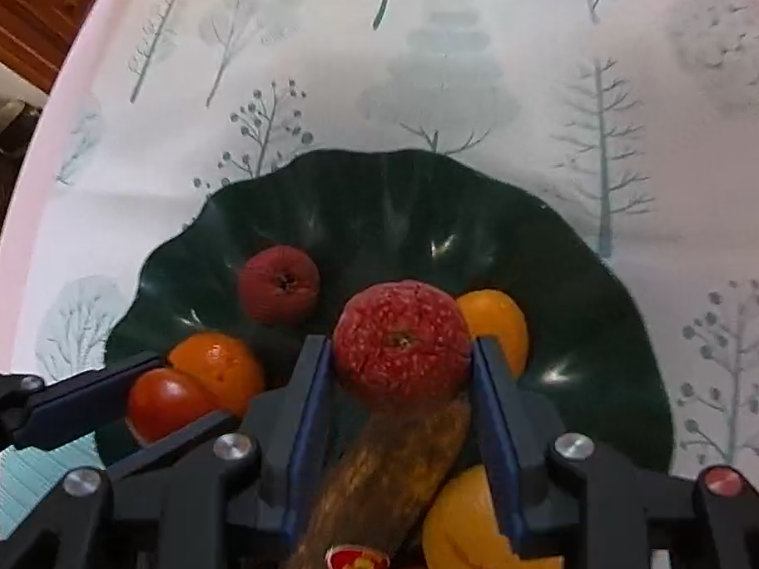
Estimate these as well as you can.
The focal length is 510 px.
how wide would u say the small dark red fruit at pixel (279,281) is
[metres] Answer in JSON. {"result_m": 0.033}
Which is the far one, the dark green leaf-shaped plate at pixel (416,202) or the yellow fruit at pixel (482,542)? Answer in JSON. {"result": "dark green leaf-shaped plate"}
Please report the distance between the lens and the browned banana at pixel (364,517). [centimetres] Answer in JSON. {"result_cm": 14.4}
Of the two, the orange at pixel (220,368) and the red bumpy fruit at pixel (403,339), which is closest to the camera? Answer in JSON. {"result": "red bumpy fruit"}
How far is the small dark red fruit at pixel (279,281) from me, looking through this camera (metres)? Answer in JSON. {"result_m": 0.191}
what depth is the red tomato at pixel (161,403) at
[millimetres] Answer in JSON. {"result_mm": 139}
